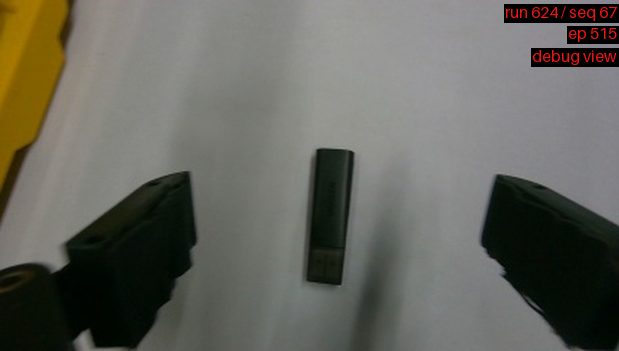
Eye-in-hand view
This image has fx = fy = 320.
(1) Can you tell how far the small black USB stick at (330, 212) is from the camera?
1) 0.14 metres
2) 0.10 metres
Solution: 1) 0.14 metres
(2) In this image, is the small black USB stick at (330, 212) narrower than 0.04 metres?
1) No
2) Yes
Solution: 2) Yes
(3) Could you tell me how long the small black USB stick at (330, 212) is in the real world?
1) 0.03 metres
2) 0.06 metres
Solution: 2) 0.06 metres
